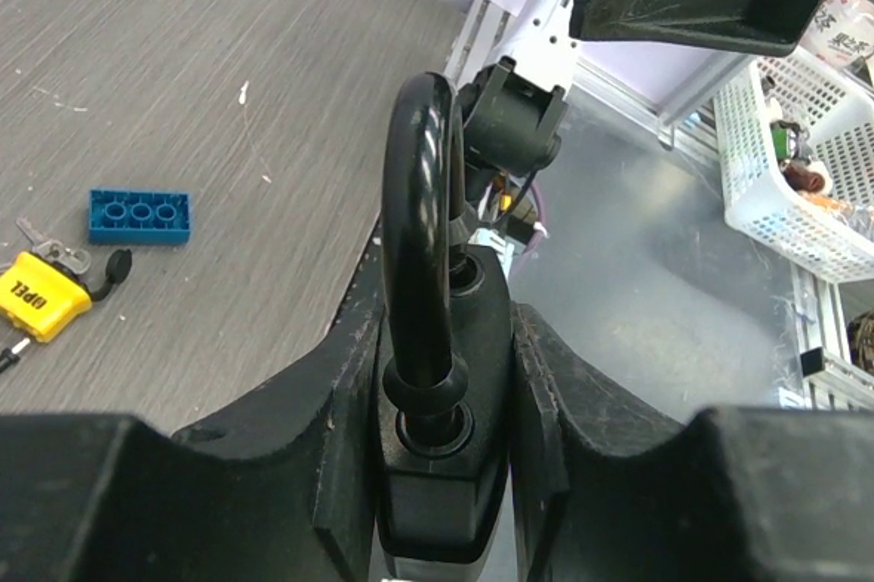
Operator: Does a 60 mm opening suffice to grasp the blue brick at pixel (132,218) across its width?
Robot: Yes
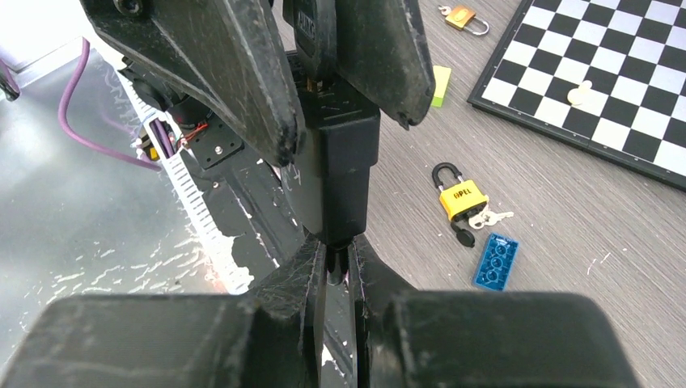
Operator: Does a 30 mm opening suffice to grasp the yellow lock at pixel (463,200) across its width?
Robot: No
